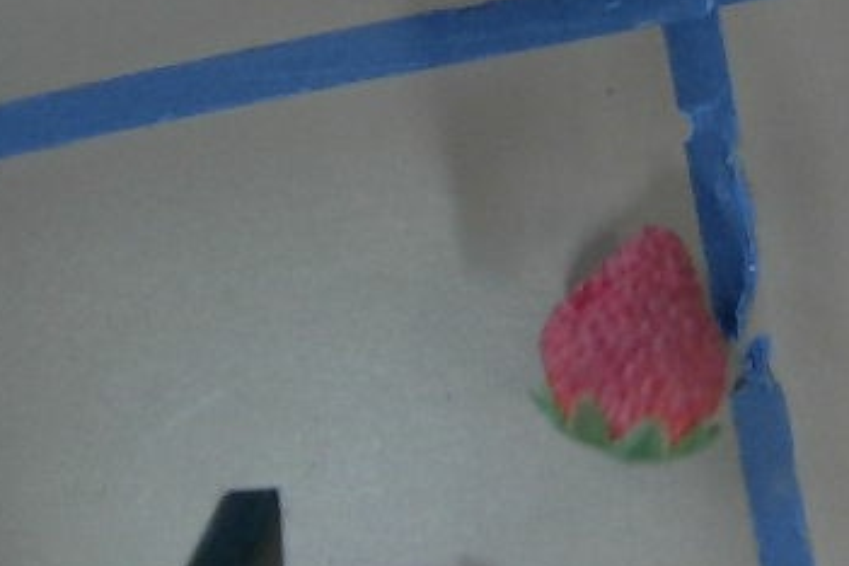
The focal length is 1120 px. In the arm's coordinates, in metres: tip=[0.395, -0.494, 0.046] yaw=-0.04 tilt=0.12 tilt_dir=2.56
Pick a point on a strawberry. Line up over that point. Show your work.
Strawberry: at (634, 351)
Where the gripper would land: (583, 433)
Gap right in the picture ≈ 0.009 m
Gap up in the picture ≈ 0.016 m
Picture right, in the arm's axes = (cos(yaw), sin(yaw)) = (cos(-0.04), sin(-0.04)) = (0.999, -0.040)
Picture up, in the arm's axes = (-sin(yaw), cos(yaw)) = (0.040, 0.999)
Move = gap right × picture right + gap up × picture up = 0.009 × (0.999, -0.040) + 0.016 × (0.040, 0.999) = (0.010, 0.016) m
Goal = tip + move = (0.395, -0.494) + (0.010, 0.016) = (0.405, -0.478) m
Distance to move = √(0.010² + 0.016²) = 0.019 m
Already lined up (within 0.02 m)? 0.019 < 0.02, so yes
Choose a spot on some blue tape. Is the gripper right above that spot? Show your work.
Blue tape: at (763, 424)
Where the gripper would land: (583, 433)
Gap right in the picture ≈ 0.032 m
Gap up in the picture ≈ 0.001 m
Picture right, in the arm's axes = (cos(yaw), sin(yaw)) = (cos(-0.04), sin(-0.04)) = (0.999, -0.040)
Picture up, in the arm's axes = (-sin(yaw), cos(yaw)) = (0.040, 0.999)
Move = gap right × picture right + gap up × picture up = 0.032 × (0.999, -0.040) + 0.001 × (0.040, 0.999) = (0.032, 0.000) m
Goal = tip + move = (0.395, -0.494) + (0.032, 0.000) = (0.427, -0.494) m
Distance to move = √(0.032² + 0.000²) = 0.032 m
Lined up (within 0.02 m)? 0.032 ≥ 0.02, so no
